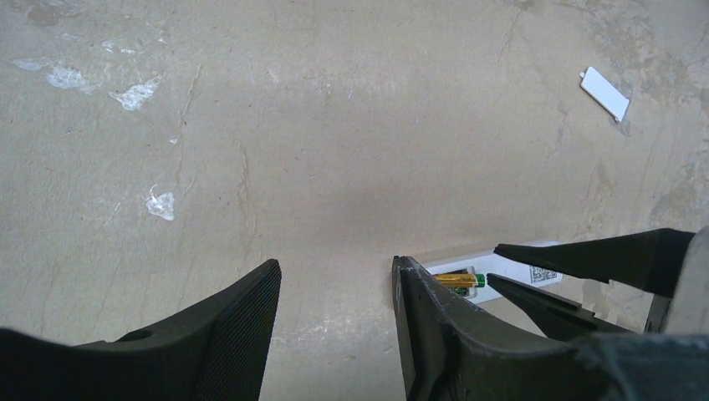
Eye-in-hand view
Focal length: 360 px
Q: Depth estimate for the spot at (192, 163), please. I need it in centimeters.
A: The depth is 23.1 cm.
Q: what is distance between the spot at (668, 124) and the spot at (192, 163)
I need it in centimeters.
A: It's about 47.0 cm.
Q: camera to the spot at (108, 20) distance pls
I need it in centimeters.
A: Roughly 21.7 cm.
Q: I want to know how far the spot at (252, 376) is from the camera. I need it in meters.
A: Looks like 0.107 m.
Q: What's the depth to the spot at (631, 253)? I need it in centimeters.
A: The camera is 13.4 cm from the spot at (631, 253).
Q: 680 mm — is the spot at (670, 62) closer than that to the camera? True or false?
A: True
